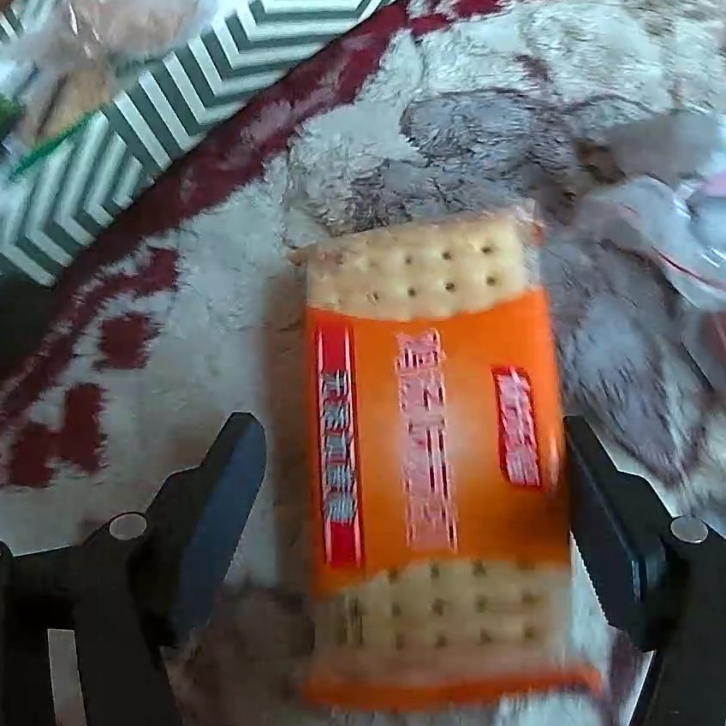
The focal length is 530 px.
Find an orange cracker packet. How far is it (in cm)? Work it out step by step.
Position in the image: (433, 382)
Edges: (311, 481), (563, 447)
Size in pixels = sqrt((563 - 311)^2 + (481 - 447)^2) = 254 px
Real size: about 5.2 cm
Depth = focal length * real size / size in pixels = 530 * 5.2 / 254 = 10.9 cm
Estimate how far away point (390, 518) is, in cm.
9.8
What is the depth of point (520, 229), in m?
0.118
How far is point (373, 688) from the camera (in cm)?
8.5
